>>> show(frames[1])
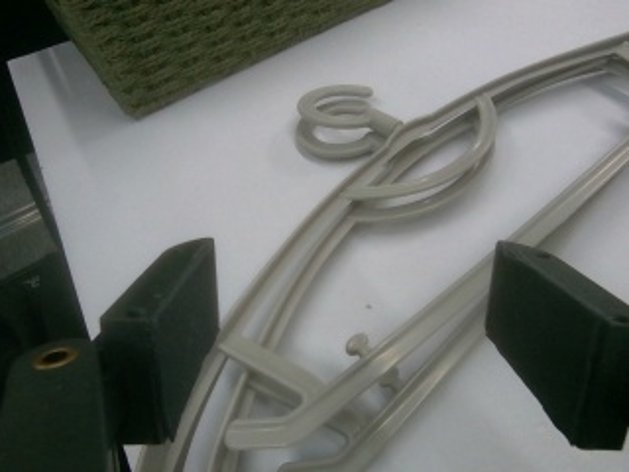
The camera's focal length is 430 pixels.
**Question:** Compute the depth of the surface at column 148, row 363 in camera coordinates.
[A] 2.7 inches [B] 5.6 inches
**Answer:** A

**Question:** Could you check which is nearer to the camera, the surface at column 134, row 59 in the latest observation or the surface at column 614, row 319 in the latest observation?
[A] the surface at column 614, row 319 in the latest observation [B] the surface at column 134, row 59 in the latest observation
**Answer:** A

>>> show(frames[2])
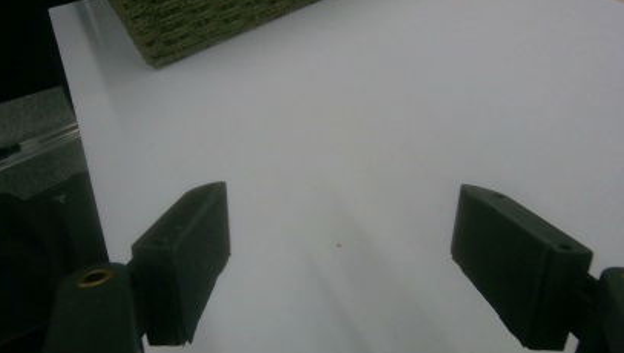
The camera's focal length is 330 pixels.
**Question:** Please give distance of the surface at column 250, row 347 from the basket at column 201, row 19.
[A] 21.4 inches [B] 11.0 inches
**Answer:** B

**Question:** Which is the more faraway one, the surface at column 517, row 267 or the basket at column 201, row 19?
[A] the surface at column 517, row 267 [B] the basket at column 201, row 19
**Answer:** B

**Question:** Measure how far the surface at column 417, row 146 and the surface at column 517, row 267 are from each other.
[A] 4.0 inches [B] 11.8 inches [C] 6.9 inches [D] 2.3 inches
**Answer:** C

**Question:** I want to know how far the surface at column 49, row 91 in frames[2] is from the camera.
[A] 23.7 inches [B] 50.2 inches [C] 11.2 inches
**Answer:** B

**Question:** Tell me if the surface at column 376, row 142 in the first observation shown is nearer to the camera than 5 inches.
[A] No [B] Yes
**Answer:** A

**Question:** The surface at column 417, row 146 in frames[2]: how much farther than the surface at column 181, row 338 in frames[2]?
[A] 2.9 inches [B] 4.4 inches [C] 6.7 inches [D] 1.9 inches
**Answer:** C

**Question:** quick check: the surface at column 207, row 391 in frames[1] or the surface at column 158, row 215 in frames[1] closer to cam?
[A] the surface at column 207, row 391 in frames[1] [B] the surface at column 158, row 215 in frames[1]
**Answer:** A

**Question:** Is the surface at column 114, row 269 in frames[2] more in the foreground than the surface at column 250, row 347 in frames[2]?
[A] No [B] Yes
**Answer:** B

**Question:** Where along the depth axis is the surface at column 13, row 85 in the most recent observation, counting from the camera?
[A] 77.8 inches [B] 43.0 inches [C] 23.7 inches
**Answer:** B

